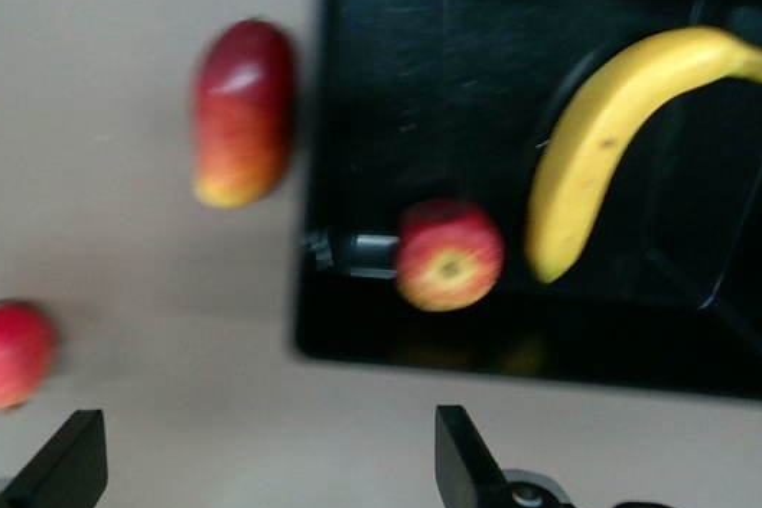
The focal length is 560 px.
### To drag the banana toward the middle of the image, which side of it do you hold, left or right?
Options: right | left
left

### To shift a zoomed-in viewing window from the apple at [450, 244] over to the banana, would the window move left or right?
Options: left | right
right

### Rotating the picture 90 degrees counterclockwise, which would sit farther right, the banana or the apple?
Options: the banana | the apple
the apple

